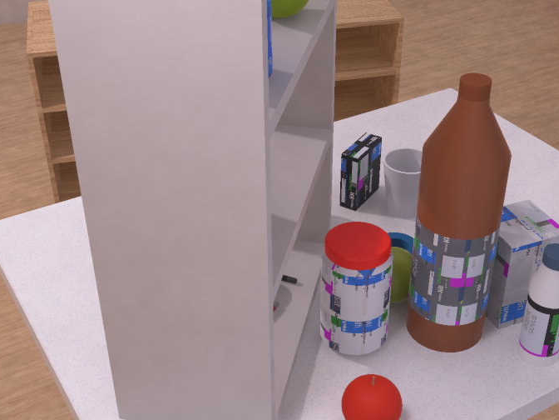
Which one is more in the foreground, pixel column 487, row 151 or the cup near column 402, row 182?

Pixel column 487, row 151.

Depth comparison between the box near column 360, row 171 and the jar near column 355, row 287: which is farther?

The box.

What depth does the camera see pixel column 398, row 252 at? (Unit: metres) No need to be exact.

0.98 m.

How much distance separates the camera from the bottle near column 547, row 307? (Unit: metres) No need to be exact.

0.87 m.

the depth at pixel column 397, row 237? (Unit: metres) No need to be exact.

1.09 m.

